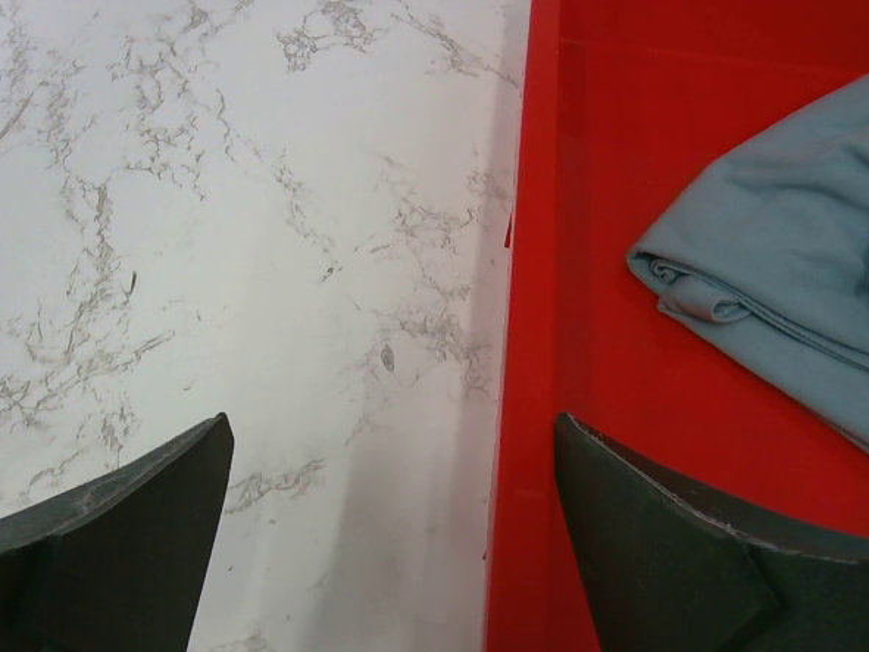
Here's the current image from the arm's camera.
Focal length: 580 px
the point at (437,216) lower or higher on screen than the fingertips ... higher
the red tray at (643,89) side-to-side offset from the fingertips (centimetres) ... right 15.7
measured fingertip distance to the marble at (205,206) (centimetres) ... 20.1
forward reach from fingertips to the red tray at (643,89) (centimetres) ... 27.3
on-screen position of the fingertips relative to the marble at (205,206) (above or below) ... below
